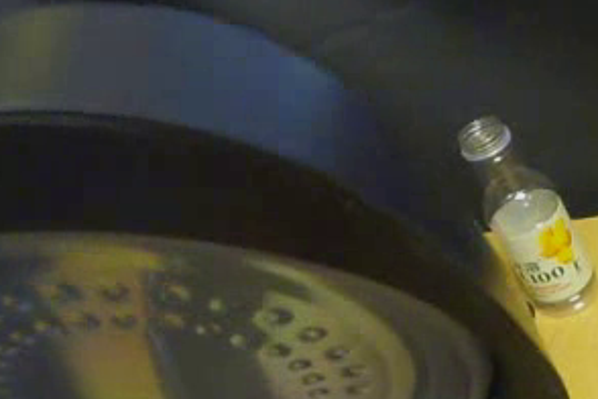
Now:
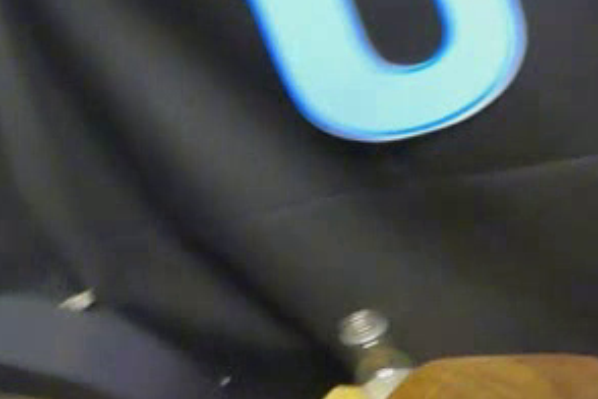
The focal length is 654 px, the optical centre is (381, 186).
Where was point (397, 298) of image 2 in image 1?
[507, 108]
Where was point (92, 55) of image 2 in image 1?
out of view
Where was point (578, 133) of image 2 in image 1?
out of view
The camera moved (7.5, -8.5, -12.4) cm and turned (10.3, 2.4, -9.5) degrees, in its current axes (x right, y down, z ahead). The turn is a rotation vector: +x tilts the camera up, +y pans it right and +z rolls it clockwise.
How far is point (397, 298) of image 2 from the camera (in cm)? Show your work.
Same point in image 1: (507, 108)
Lens distortion: too large to triangulate
Estimated depth ≈ 75.7 cm
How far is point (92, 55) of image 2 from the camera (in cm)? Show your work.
Same point in image 1: out of view, so can't triangulate
Estimated depth ≈ 79.3 cm
